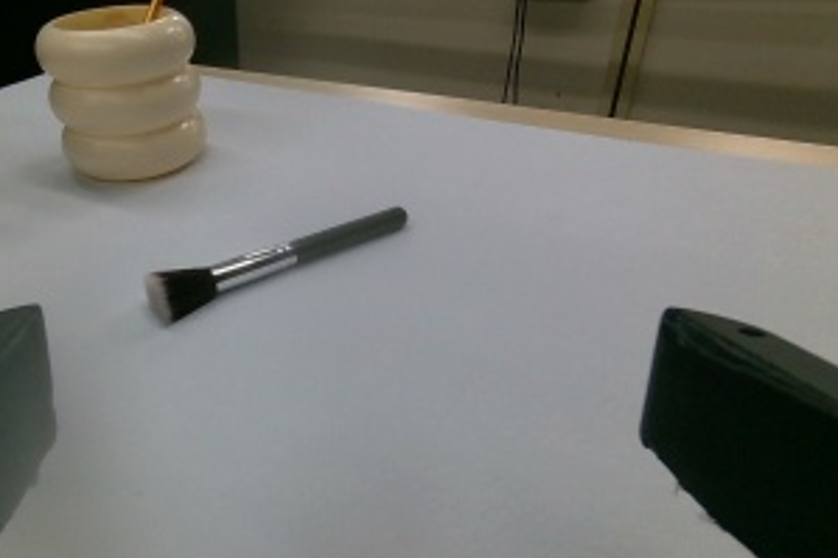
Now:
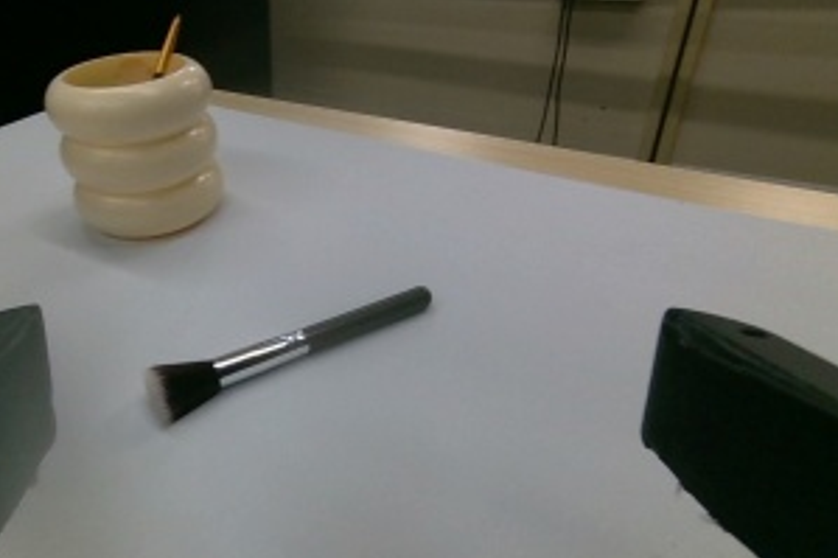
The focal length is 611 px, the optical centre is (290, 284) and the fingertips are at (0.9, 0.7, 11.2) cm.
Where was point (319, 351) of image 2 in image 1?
[306, 262]
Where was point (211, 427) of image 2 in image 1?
[209, 326]
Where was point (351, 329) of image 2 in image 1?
[335, 243]
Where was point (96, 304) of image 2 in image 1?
[90, 236]
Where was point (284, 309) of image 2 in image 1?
[270, 230]
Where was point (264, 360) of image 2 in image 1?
[258, 267]
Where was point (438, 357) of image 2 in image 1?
[417, 263]
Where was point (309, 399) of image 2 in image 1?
[300, 299]
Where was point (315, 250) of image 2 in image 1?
[296, 185]
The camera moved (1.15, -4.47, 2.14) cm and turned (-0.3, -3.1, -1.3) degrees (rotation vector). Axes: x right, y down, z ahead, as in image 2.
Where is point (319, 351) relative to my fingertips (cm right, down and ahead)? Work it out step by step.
Same point in image 1: (306, 262)
Lens distortion: small
Without the rotation = (306, 262) rotated by (0.3, 3.1, 1.3) degrees = (340, 259)
Parallax in y = 259 − 351 = -92 px
Pixels from centre = 259 − 284 = -25 px
Depth = (focal length × move down − pixels from centre × move ahead) / parallax = (611 × (-4.47) − (-25) × 2.14) / (-92) = (-2731.17 − (-53.5)) / (-92) = -2677.67 / (-92) = 29.1 cm
Right of the camera = (x − centre x) × depth / focal length = (319 − 290) × 29.1 / 611 = 1.4 cm
Down from the camera = (y − centre y) × depth / focal length = (351 − 284) × 29.1 / 611 = 3.2 cm
From the fingertips = (right, down, depth) − fingertips = (1.4, 3.2, 29.1) − (0.9, 0.7, 11.2) = (0.5, 2.5, 17.9) cm
Between the fingers? no
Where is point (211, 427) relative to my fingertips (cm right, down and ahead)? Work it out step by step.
Same point in image 1: (209, 326)
Lens distortion: small
Without the rotation = (209, 326) rotated by (0.3, 3.1, 1.3) degrees = (242, 321)
Parallax in y = 321 − 427 = -106 px
Pixels from centre = 321 − 284 = 37 px
Depth = (focal length × move down − pixels from centre × move ahead) / parallax = (611 × (-4.47) − 37 × 2.14) / (-106) = (-2731.17 − 79.18) / (-106) = -2810.35 / (-106) = 26.5 cm
Right of the camera = (x − centre x) × depth / focal length = (211 − 290) × 26.5 / 611 = -3.4 cm
Down from the camera = (y − centre y) × depth / focal length = (427 − 284) × 26.5 / 611 = 6.2 cm
From the fingertips = (right, down, depth) − fingertips = (-3.4, 6.2, 26.5) − (0.9, 0.7, 11.2) = (-4.3, 5.5, 15.3) cm
Between the fingers? no
